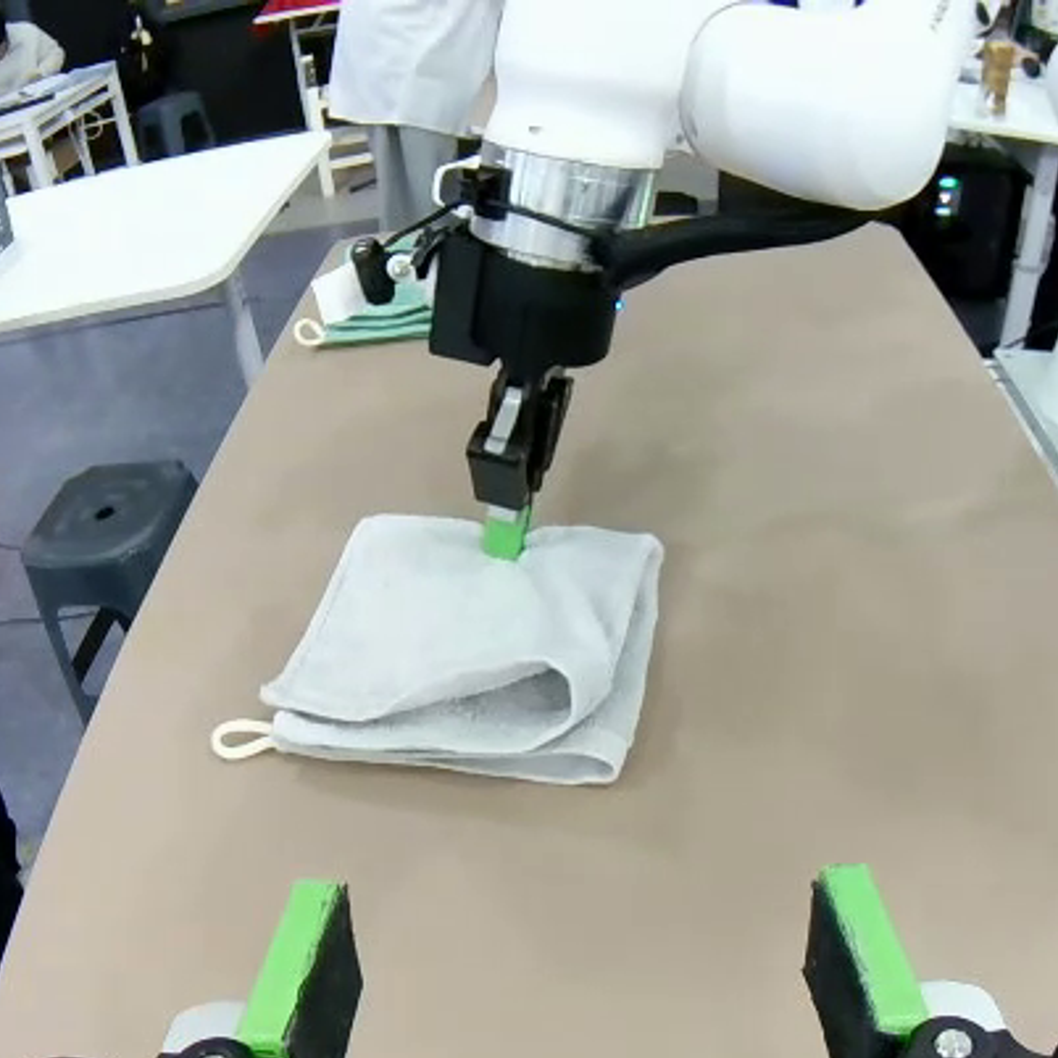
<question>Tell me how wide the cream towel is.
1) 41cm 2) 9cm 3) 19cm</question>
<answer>3)</answer>
